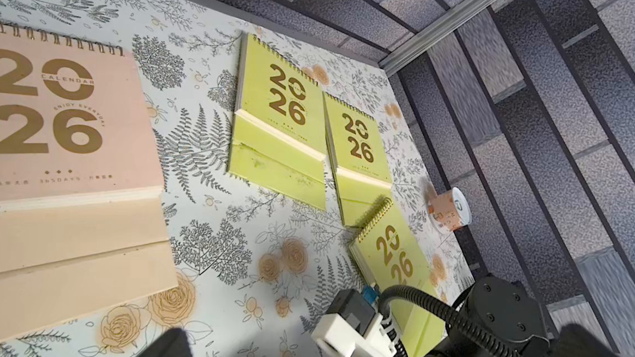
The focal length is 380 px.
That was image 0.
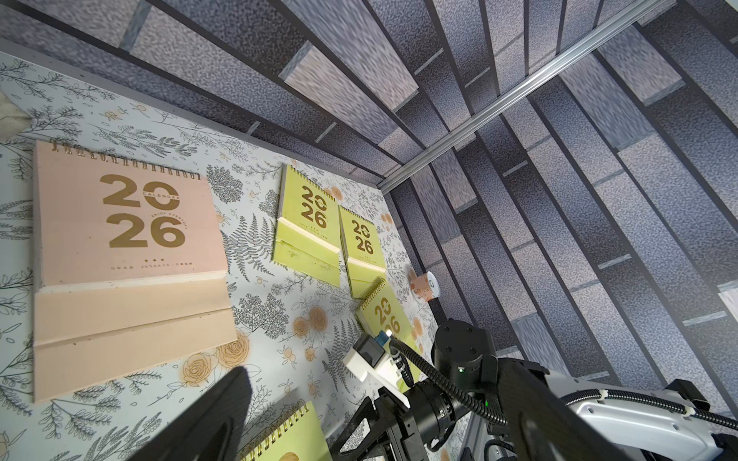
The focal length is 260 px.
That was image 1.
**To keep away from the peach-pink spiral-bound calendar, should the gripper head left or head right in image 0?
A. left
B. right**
B

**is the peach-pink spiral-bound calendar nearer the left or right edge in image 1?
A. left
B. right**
A

